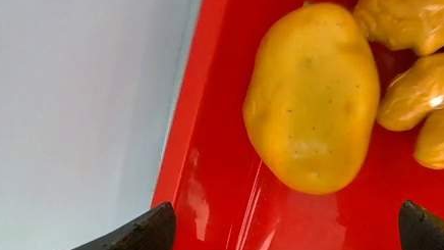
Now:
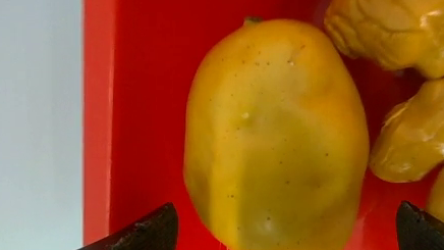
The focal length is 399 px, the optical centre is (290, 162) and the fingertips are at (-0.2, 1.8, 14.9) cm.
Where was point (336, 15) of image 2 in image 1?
[362, 10]
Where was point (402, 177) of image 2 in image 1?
[400, 123]
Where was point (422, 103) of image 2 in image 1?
[416, 71]
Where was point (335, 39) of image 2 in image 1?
[361, 25]
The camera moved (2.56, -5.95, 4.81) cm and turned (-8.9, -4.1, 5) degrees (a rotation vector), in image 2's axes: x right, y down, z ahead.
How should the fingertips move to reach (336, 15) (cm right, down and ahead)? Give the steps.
Same point in image 1: (362, 10)
Lens distortion: small
Corrected for the turn = (362, 10) rotated by (8.9, 4.1, -5) degrees = (381, -77)
Disparity in y = -77 - 15 = -92 px
Pixels from centre = -77 - 162 = -239 px
Depth = (focal length * move down - pixels from centre * move ahead) / disparity = (399 * (-5.95) - (-239) * 4.81) / (-92) = (-2374.05 - (-1149.59)) / (-92) = -1224.46 / (-92) = 13.3 cm
Right of the camera = (x - centre x) * depth / focal length = (336 - 290) * 13.3 / 399 = 1.5 cm
Down from the camera = (y - centre y) * depth / focal length = (15 - 162) * 13.3 / 399 = -4.9 cm
Offset = (right, down, depth) - fingertips = (1.5, -4.9, 13.3) - (-0.2, 1.8, 14.9) = (1.7, -6.7, -1.6) cm
If I closed now, would that point be between the fingertips? no
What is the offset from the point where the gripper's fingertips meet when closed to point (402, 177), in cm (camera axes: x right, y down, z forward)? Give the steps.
Same point in image 1: (400, 123)
Lens distortion: small
Corrected for the turn = (400, 123) rotated by (8.9, 4.1, -5) degrees = (428, 46)
Disparity in y = 46 - 177 = -131 px
Pixels from centre = 46 - 162 = -116 px
Depth = (focal length * move down - pixels from centre * move ahead) / disparity = (399 * (-5.95) - (-116) * 4.81) / (-131) = (-2374.05 - (-557.96)) / (-131) = -1816.09 / (-131) = 13.9 cm
Right of the camera = (x - centre x) * depth / focal length = (402 - 290) * 13.9 / 399 = 3.9 cm
Down from the camera = (y - centre y) * depth / focal length = (177 - 162) * 13.9 / 399 = 0.5 cm
Offset = (right, down, depth) - fingertips = (3.9, 0.5, 13.9) - (-0.2, 1.8, 14.9) = (4.1, -1.3, -1.0) cm
If I closed now, would that point be between the fingertips? maybe
